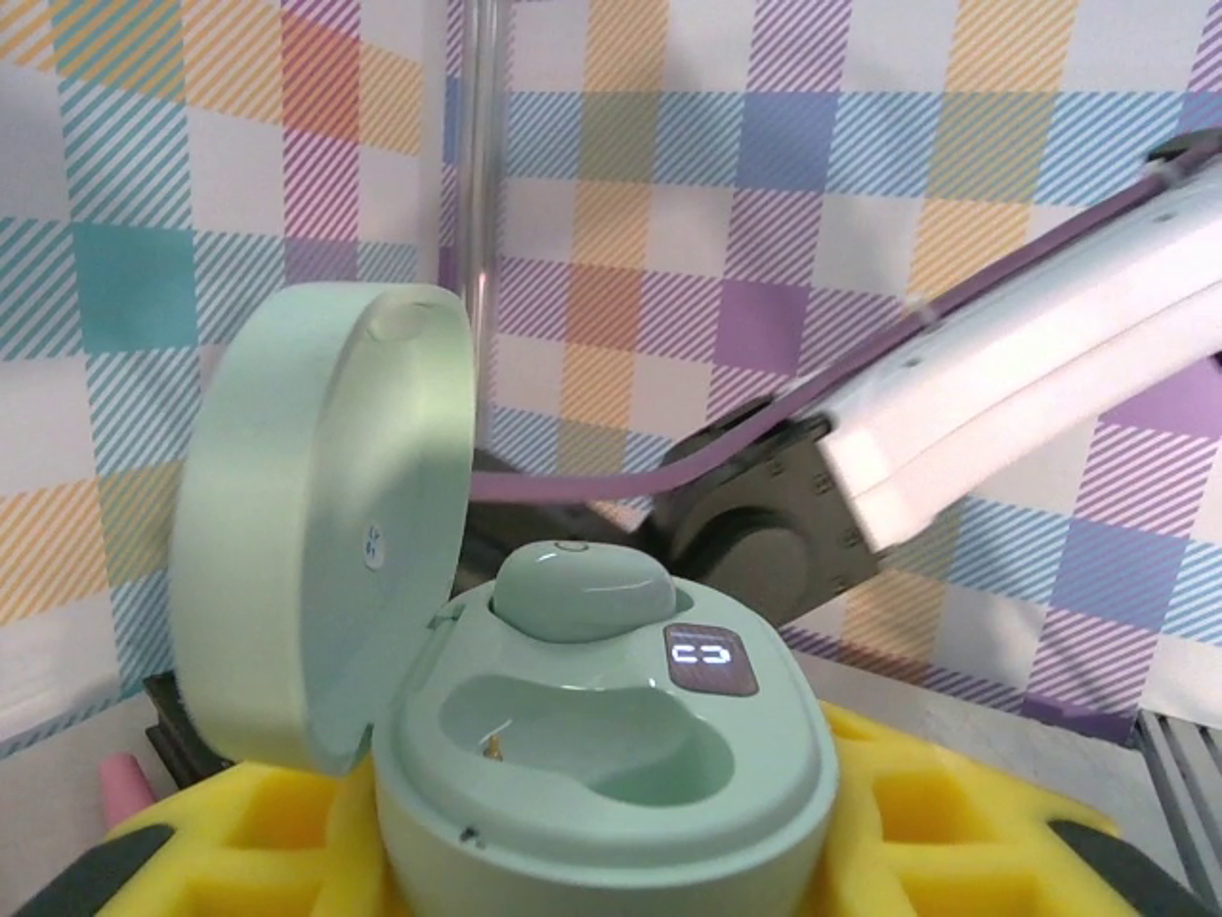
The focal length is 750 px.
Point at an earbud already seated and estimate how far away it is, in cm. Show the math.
Position in the image: (573, 583)
Opposite edges: (493, 592), (674, 592)
Span in pixels = 674 - 493 = 181 px
Actual span ≈ 2.1 cm
Depth = focal length · actual span / span in pixels = 750 · 2.1 / 181 = 8.7 cm
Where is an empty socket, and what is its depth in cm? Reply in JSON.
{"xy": [592, 736], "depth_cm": 7.0}
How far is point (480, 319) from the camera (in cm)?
87.8
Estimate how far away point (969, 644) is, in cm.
72.9
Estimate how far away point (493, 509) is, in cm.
25.2
